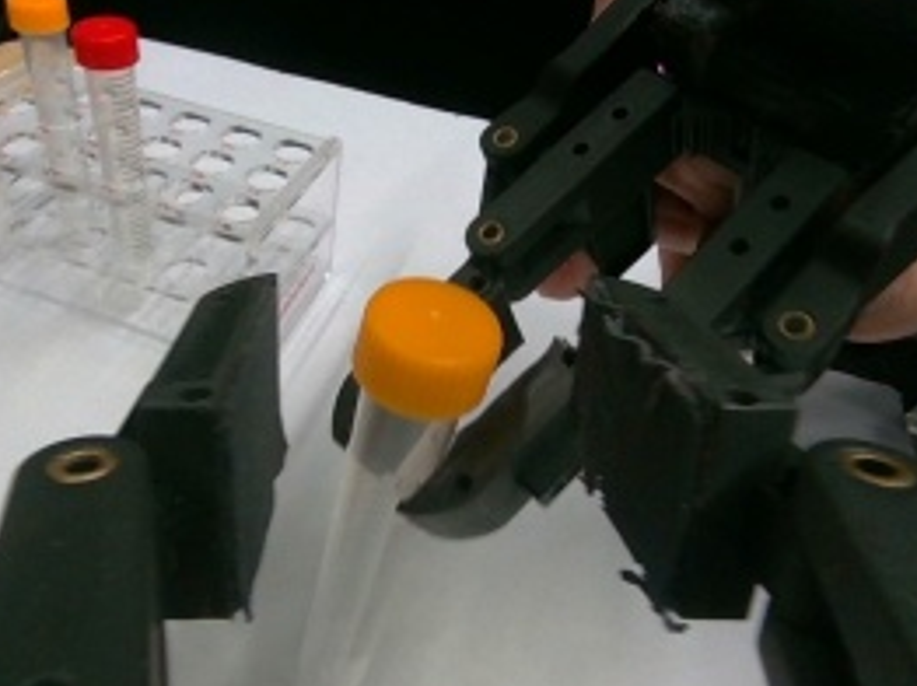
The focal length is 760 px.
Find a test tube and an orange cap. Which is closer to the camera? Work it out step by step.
Test tube: at (106, 36), depth ≈ 24.9 cm
Orange cap: at (428, 341), depth ≈ 10.9 cm
Comparison: 10.9 < 24.9
Answer: orange cap
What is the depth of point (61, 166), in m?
0.296
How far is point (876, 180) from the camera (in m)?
0.130
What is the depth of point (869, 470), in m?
0.067
